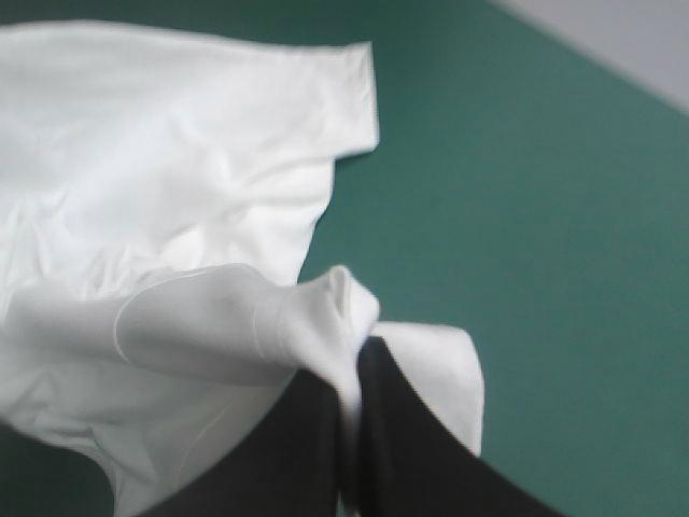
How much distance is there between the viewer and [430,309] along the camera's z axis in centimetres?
47.9

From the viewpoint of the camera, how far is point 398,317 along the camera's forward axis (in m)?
0.472

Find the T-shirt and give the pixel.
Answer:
[171, 214]

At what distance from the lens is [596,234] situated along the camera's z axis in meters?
0.529

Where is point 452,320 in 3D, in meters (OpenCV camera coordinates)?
(0.098, 0.078, 0.479)

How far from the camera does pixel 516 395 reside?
0.460 meters

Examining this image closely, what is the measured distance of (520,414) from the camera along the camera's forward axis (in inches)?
17.89

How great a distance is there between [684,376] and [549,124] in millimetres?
276

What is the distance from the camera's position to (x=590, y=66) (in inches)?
24.50

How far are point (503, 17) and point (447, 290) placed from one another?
35.5 cm

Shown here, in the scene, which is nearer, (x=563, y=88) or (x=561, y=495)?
(x=561, y=495)

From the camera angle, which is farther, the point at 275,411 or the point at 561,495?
the point at 561,495

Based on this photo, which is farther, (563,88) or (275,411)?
(563,88)

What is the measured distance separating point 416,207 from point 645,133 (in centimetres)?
28.4

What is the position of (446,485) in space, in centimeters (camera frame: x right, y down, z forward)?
(1.3, 3.1, 6.6)

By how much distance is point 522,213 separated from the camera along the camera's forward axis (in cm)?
53.1

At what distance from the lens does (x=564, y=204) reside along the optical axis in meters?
0.540

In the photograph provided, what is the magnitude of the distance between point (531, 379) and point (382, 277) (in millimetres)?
156
